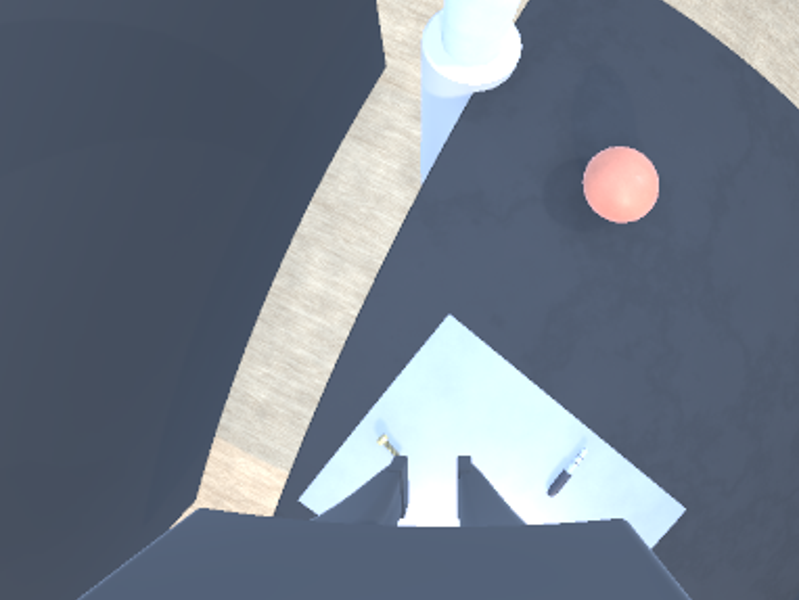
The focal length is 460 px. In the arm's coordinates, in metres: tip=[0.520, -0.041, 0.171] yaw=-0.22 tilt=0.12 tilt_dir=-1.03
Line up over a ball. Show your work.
Ball: at (620, 185)
Where the gripper would land: (425, 355)
Offset right in the picture ≈ 0.153 m
Offset up in the picture ≈ 0.144 m
Picture right, in the arm's axes = (cos(yaw), sin(yaw)) = (cos(-0.22), sin(-0.22)) = (0.976, -0.218)
Picture up, in the arm's axes = (-sin(yaw), cos(yaw)) = (0.218, 0.976)
Move = offset right × picture right + offset up × picture up = 0.153 × (0.976, -0.218) + 0.144 × (0.218, 0.976) = (0.181, 0.107) m
Target = tip + move = (0.520, -0.041) + (0.181, 0.107) = (0.701, 0.066) m
Length of the move = √(0.181² + 0.107²) = 0.210 m
Already lined up (within 0.02 m)? 0.210 ≥ 0.02, so no
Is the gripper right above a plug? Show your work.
Plug: at (565, 475)
Where the gripper would land: (425, 355)
Offset right in the picture ≈ 0.131 m
Offset up in the picture ≈ -0.118 m
Picture right, in the arm's axes = (cos(yaw), sin(yaw)) = (cos(-0.22), sin(-0.22)) = (0.976, -0.218)
Picture up, in the arm's axes = (-sin(yaw), cos(yaw)) = (0.218, 0.976)
Move = offset right × picture right + offset up × picture up = 0.131 × (0.976, -0.218) + (-0.118) × (0.218, 0.976) = (0.102, -0.144) m
Target = tip + move = (0.520, -0.041) + (0.102, -0.144) = (0.622, -0.185) m
Length of the move = √(0.102² + (-0.144)²) = 0.176 m
Lined up (within 0.02 m)? 0.176 ≥ 0.02, so no
